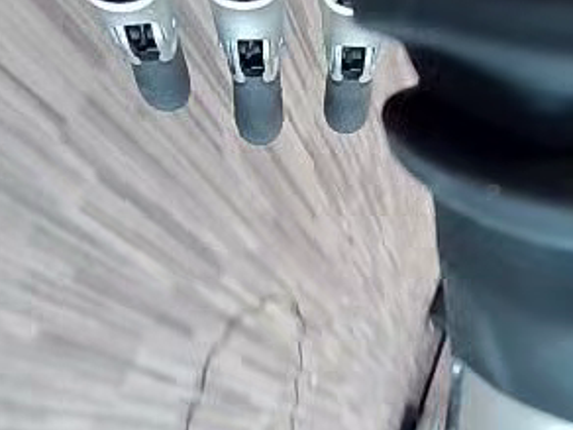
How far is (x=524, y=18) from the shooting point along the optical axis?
0.059m

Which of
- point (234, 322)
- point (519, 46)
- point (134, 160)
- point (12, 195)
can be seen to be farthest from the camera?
point (234, 322)

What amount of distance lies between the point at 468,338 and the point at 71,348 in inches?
38.36

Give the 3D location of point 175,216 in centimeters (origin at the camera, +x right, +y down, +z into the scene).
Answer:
(-19.7, 0.4, 109.1)

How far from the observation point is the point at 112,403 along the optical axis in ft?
3.700

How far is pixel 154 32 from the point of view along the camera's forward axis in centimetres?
15.9

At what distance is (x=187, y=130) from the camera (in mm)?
1028

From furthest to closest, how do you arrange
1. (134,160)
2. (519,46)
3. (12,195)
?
(134,160) → (12,195) → (519,46)

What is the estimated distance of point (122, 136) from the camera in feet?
2.937

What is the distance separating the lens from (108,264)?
0.979 meters

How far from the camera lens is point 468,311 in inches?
3.50

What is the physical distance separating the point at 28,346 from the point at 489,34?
94.1 cm

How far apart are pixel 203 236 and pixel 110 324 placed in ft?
0.821

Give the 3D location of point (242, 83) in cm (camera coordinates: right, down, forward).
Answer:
(-1.2, -3.7, 16.9)

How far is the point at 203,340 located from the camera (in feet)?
4.461

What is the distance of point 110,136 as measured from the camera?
34.44 inches

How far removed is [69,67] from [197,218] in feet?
1.448

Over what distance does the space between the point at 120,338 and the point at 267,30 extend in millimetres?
1006

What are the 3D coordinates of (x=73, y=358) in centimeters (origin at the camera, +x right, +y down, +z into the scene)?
(-33.7, 22.9, 98.8)

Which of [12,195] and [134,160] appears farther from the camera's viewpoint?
[134,160]

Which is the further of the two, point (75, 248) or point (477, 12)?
point (75, 248)
